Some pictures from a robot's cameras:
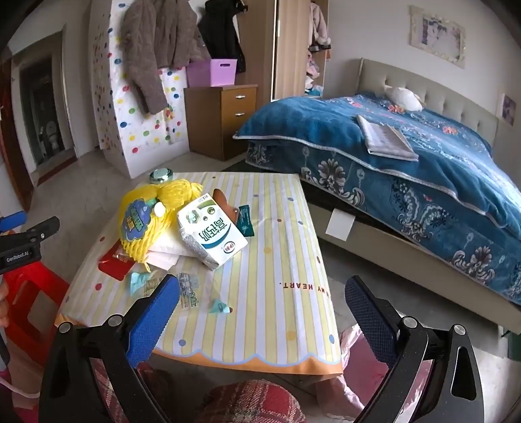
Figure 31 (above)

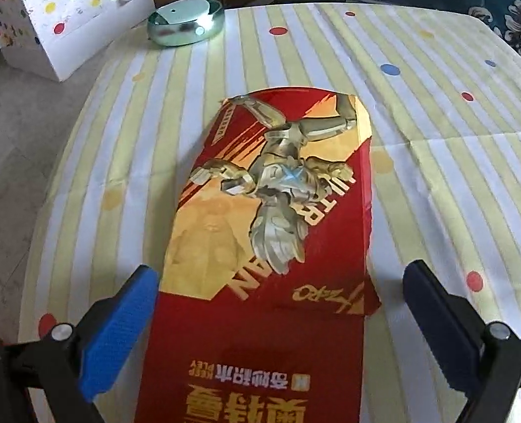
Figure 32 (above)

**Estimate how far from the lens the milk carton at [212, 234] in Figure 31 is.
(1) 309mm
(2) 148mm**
1

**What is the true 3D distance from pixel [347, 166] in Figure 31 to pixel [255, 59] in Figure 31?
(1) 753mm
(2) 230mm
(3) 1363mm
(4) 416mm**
3

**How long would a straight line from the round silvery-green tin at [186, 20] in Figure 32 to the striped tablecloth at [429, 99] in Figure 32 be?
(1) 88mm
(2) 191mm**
2

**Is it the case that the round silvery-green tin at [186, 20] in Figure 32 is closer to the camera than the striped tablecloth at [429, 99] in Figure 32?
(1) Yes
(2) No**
2

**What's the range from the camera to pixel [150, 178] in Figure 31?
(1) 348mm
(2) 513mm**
2

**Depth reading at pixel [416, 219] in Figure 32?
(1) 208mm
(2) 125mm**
2

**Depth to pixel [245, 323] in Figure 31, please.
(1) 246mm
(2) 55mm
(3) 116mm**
1

